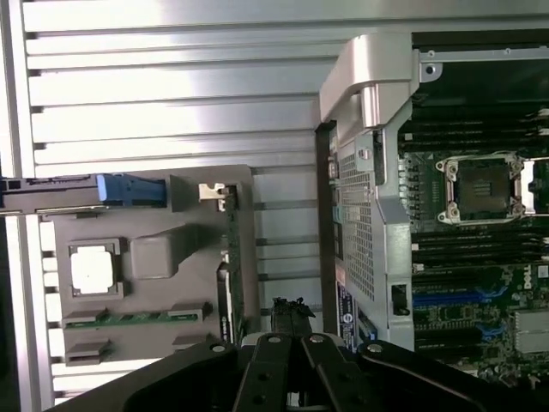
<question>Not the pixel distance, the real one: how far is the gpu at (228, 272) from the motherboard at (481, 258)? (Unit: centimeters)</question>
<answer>approx. 27.6 centimeters</answer>
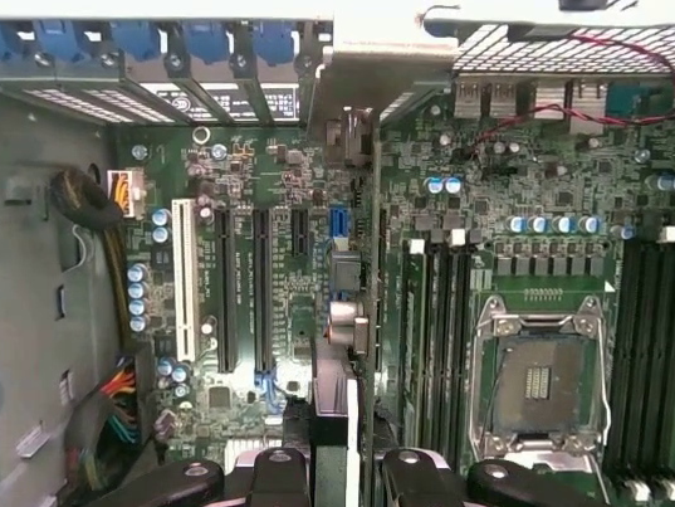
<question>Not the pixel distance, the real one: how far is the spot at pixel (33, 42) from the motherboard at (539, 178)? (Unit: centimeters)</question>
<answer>approx. 24.0 centimeters</answer>
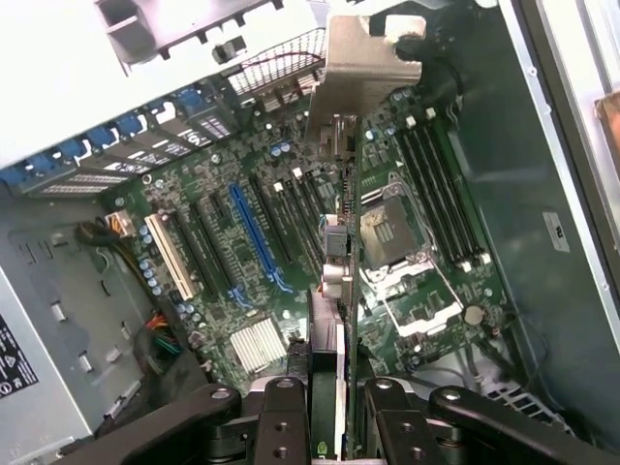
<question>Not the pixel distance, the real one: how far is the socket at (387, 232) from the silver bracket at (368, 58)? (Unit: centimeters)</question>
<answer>approx. 28.7 centimeters</answer>
